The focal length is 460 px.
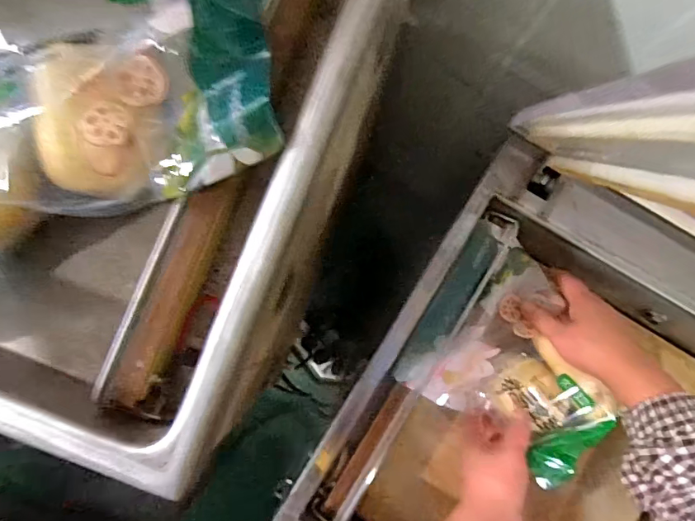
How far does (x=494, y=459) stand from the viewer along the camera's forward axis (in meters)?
0.42

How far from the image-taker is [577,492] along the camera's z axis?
545mm

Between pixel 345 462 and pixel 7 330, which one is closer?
pixel 7 330

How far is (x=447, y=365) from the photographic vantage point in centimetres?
47.2

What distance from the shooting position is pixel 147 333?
0.26m

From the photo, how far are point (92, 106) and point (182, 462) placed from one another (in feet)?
0.65

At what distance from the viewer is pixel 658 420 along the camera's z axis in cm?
36.5

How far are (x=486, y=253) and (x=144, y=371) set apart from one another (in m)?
0.38

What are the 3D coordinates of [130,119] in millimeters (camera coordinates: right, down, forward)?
(-128, -82, 265)

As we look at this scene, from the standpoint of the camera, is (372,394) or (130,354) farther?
(372,394)

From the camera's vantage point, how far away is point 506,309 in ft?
1.62

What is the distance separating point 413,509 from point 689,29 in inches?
22.39

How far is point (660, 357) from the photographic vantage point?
58.0 cm

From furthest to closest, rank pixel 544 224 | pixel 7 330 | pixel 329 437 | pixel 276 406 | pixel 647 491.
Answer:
pixel 276 406 > pixel 544 224 > pixel 329 437 > pixel 647 491 > pixel 7 330

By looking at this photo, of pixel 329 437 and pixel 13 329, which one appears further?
pixel 329 437

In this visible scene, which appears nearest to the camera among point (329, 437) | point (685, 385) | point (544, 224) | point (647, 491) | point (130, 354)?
point (130, 354)

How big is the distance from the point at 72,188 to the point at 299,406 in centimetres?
88.8

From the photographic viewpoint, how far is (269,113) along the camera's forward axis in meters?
0.26

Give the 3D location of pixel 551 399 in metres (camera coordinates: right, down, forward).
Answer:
(0.207, 0.144, 0.480)

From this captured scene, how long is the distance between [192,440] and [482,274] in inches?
14.29

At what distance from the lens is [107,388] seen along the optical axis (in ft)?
0.84

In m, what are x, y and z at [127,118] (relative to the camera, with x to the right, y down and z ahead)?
(-0.129, -0.082, 0.265)

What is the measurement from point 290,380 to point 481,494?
71.4 centimetres
